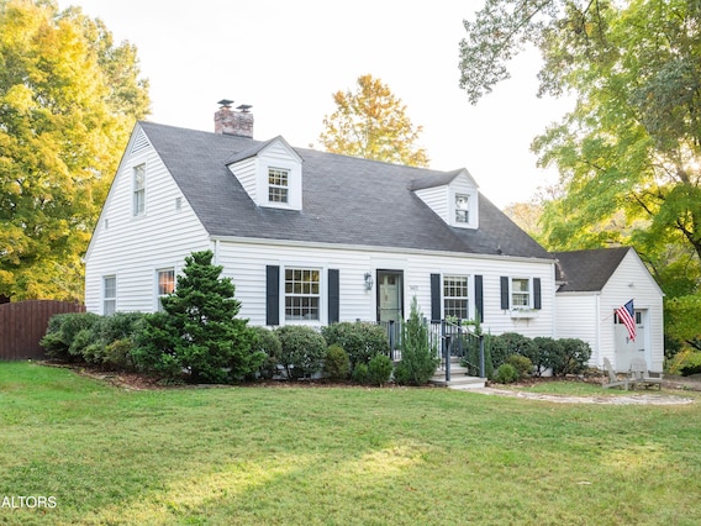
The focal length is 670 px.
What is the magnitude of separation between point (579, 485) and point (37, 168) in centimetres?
1871

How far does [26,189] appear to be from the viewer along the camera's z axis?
20.1 metres

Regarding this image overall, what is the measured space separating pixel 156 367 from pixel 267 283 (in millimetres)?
3484

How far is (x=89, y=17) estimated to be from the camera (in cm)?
3551

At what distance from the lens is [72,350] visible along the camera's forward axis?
15.6 m

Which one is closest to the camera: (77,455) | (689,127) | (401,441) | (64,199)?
(77,455)

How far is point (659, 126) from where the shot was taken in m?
10.7

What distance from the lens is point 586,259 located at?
21.9 m

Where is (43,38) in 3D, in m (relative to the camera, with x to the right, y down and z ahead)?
(-9.58, -7.00, 20.85)

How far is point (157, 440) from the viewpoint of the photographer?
7.22 meters

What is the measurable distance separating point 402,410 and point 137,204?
10.5 metres

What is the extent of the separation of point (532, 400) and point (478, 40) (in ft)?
21.0

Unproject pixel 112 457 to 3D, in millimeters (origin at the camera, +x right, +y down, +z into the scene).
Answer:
(-2286, 1870, 6428)

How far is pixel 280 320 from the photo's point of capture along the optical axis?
14.8 m

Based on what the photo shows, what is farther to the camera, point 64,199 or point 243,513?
point 64,199

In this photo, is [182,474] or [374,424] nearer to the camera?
[182,474]

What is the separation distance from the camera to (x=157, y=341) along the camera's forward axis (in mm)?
12135

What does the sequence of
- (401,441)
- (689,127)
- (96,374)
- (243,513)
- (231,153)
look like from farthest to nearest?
1. (231,153)
2. (96,374)
3. (689,127)
4. (401,441)
5. (243,513)

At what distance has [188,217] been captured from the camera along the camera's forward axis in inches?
584

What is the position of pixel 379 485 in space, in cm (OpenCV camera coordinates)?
(26, 197, 595)

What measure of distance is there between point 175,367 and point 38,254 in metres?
11.2

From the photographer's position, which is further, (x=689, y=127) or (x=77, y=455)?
(x=689, y=127)

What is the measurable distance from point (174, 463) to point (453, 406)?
5.39 m
